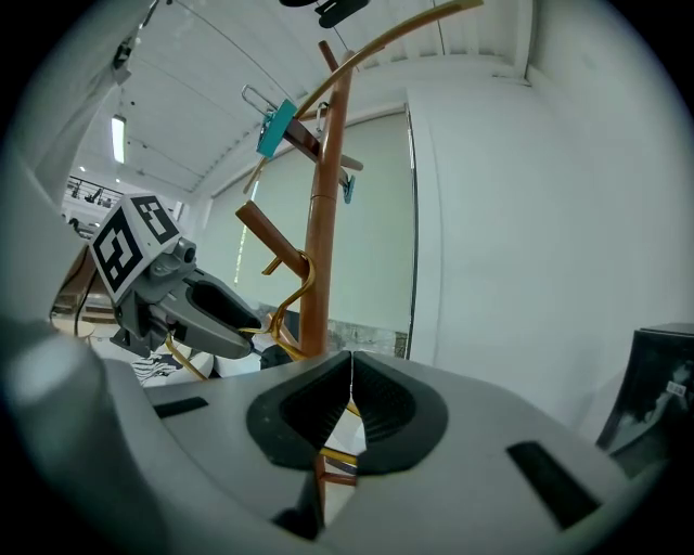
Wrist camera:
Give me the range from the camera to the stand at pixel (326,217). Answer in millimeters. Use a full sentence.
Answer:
The range from the camera to the stand at pixel (326,217) is 183 millimeters.
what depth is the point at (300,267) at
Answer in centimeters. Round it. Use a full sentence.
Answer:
The point at (300,267) lies at roughly 16 centimeters from the camera.
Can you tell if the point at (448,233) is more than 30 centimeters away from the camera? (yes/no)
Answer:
yes
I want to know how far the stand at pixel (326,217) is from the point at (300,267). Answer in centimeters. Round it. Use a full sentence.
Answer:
The point at (300,267) lies at a distance from the stand at pixel (326,217) of about 7 centimeters.
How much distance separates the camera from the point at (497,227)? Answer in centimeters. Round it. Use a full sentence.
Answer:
The range from the camera to the point at (497,227) is 52 centimeters.
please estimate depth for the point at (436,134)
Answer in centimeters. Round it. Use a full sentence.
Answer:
The point at (436,134) is at a depth of 67 centimeters.
